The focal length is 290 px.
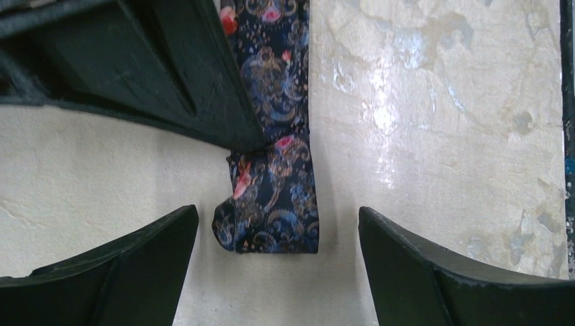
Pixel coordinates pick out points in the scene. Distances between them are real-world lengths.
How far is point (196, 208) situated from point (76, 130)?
0.080 meters

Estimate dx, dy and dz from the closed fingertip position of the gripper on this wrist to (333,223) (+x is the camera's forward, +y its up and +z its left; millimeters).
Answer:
(13, -8, -30)

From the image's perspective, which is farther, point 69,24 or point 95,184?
point 95,184

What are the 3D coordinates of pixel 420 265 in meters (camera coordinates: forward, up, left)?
(0.079, -0.027, -0.035)

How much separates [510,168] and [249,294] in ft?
0.531

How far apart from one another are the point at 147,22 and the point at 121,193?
10.4 centimetres

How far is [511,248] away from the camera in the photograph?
6.38 inches

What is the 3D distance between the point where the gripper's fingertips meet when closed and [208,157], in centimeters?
4.9

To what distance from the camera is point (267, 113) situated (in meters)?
0.152

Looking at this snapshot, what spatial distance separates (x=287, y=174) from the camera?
140 millimetres

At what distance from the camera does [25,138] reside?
0.526ft

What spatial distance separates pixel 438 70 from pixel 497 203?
0.268ft

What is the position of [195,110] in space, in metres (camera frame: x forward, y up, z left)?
(0.115, 0.021, 0.038)

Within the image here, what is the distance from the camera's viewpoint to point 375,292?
0.119 meters

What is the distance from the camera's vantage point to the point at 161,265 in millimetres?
107

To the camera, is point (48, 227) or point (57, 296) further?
point (48, 227)

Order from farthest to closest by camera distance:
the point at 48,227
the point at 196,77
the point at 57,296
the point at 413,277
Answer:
1. the point at 48,227
2. the point at 196,77
3. the point at 413,277
4. the point at 57,296

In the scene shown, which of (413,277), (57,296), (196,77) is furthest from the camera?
(196,77)

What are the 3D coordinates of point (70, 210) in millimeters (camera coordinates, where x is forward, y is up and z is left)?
(159, -26, 121)

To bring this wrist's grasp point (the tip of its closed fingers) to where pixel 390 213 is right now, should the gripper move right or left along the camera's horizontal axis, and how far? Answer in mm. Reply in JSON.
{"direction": "right", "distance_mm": 63}

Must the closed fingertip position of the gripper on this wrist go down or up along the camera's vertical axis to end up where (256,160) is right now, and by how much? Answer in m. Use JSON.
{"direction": "up", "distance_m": 0.026}

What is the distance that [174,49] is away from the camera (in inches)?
3.86

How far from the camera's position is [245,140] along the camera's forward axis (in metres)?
0.132

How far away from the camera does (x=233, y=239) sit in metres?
0.141

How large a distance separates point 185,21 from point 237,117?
0.041m

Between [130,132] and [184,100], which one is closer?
[184,100]

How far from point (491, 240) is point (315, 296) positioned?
0.103 m
